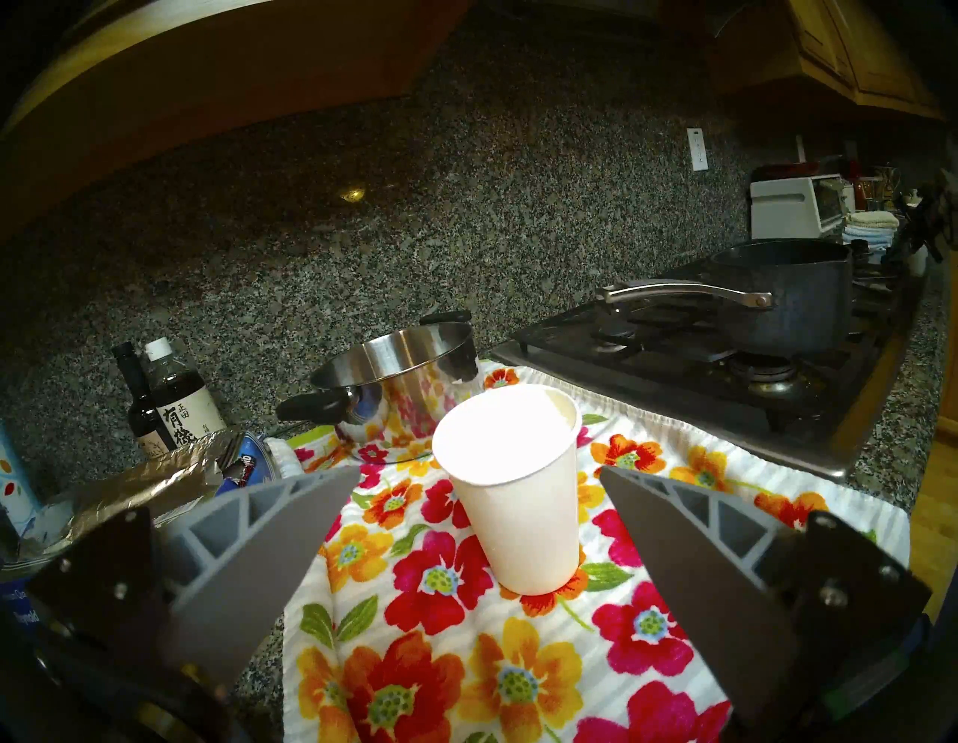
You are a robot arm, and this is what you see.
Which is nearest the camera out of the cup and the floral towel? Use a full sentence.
Of the floral towel and the cup, the one nearer the lens is the cup.
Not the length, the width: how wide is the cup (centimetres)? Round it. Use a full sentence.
A grasp on the cup requires a jaw opening of about 7 cm.
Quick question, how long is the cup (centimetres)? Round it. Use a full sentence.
The longest visible dimension of the cup is 12 cm.
